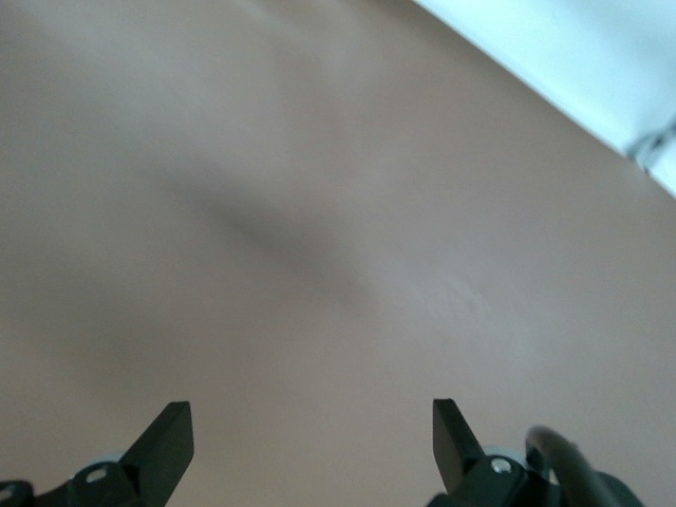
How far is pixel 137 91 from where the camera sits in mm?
469

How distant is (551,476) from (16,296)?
57.7 centimetres

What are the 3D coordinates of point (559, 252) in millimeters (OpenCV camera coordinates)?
(246, -2, 458)

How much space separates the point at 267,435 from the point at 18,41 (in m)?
0.537

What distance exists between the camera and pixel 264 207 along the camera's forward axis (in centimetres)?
47.0

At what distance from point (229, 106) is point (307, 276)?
0.216 meters

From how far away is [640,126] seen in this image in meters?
0.456

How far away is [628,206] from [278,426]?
0.471 metres

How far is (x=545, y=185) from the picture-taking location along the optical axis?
45.9 centimetres

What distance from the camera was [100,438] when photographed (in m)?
0.479

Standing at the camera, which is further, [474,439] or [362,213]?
[362,213]

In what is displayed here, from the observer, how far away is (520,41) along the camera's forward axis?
45.2 centimetres

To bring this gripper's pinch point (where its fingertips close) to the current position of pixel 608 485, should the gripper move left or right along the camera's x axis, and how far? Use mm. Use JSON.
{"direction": "right", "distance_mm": 74}

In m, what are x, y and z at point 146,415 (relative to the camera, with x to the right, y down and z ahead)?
(-0.228, 0.188, 0.475)

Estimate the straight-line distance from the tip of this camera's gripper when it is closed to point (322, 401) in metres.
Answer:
0.324

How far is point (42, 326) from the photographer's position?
47.9cm

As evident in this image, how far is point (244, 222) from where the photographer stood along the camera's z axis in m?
0.471

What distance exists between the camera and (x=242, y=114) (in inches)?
18.54

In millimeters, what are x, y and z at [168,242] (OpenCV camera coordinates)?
(-200, -15, 474)

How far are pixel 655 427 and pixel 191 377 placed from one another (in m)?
0.529

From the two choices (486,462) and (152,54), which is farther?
(152,54)

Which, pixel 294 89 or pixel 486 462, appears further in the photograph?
pixel 294 89

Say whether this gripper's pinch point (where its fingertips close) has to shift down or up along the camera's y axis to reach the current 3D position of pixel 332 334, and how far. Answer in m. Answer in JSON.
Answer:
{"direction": "down", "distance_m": 0.031}

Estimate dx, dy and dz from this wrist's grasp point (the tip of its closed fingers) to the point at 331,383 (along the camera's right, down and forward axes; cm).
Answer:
(0.0, 8.8, 30.4)

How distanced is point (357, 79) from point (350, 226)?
169 millimetres
